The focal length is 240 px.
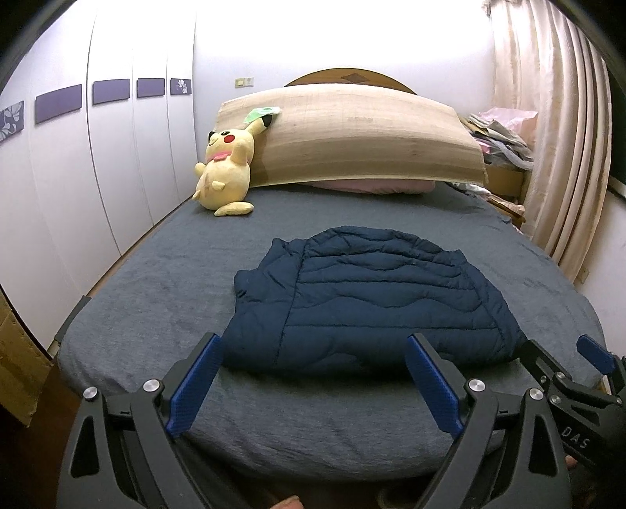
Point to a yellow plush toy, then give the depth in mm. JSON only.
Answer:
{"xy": [224, 172], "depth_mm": 659}

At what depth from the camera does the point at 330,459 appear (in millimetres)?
221

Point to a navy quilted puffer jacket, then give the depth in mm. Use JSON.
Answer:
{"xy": [375, 302], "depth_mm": 348}

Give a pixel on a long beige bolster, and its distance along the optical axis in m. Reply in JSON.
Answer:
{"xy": [352, 132], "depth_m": 0.728}

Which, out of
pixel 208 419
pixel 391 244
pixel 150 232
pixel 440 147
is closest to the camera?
pixel 208 419

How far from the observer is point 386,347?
286mm

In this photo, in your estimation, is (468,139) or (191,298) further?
(468,139)

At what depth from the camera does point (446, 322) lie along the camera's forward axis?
0.303m

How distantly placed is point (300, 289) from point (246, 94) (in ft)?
6.278

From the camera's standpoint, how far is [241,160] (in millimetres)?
692

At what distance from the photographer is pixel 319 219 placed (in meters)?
0.708

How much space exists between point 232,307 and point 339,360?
227 mm

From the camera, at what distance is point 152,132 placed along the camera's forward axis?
44.73 inches

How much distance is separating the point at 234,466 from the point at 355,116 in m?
1.002

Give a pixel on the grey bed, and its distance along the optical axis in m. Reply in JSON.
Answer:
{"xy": [156, 282], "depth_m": 0.458}

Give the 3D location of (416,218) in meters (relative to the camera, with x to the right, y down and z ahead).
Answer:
(0.354, -0.183, 0.768)

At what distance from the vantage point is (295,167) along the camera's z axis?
0.799m

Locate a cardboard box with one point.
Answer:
[15,372]

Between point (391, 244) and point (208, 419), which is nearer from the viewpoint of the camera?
point (208, 419)

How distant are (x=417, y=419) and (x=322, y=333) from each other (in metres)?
0.183

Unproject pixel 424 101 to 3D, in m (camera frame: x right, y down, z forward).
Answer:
(0.497, -0.769, 0.799)

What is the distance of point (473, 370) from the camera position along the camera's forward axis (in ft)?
0.945
